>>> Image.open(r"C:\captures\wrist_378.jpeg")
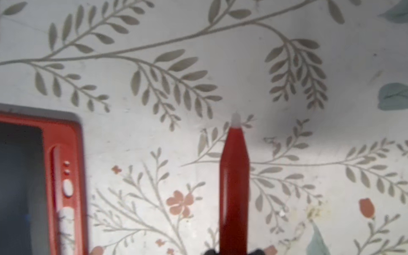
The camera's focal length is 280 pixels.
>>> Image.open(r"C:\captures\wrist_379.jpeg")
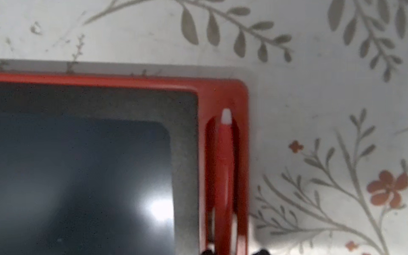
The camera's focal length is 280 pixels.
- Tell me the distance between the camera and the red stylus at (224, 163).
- 8.9 cm
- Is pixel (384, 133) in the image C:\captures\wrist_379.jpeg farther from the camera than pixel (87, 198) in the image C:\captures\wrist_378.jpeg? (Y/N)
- N
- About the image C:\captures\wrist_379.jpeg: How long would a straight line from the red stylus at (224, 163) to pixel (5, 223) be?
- 8.7 cm
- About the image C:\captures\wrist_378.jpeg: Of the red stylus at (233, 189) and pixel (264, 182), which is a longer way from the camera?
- pixel (264, 182)
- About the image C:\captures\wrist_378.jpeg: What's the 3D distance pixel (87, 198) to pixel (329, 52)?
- 12.6 cm
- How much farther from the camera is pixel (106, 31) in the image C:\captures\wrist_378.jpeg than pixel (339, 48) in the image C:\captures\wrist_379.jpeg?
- 4.4 cm
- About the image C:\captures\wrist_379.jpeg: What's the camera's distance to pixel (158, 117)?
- 9.2 cm
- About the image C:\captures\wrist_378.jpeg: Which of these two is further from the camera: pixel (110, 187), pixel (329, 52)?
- pixel (110, 187)
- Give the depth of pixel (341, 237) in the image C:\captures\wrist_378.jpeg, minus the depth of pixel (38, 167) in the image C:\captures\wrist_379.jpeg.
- 2.3 cm
